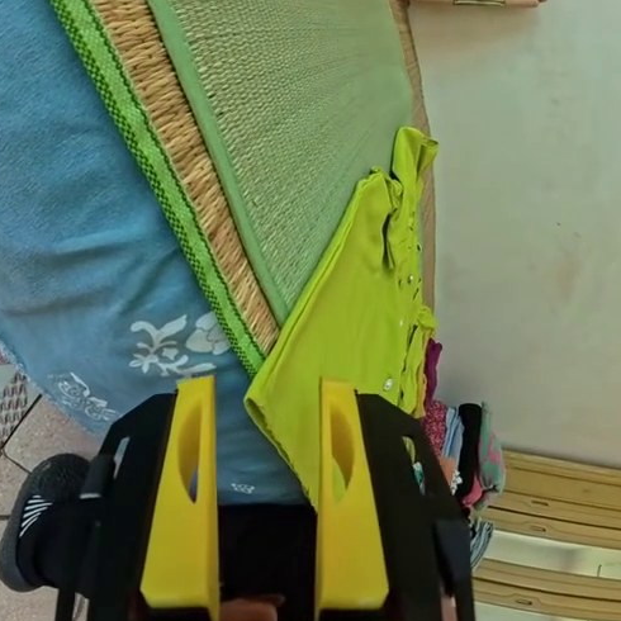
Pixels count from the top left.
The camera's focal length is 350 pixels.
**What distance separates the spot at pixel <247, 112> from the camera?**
186 mm

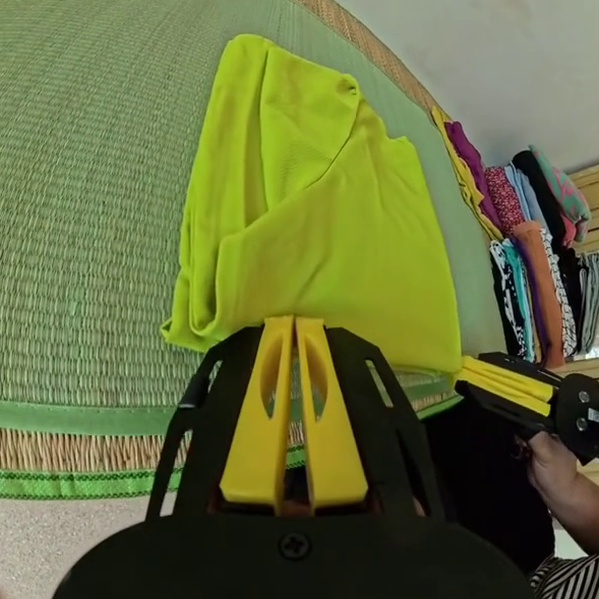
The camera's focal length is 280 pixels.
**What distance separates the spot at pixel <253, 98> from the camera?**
227 mm

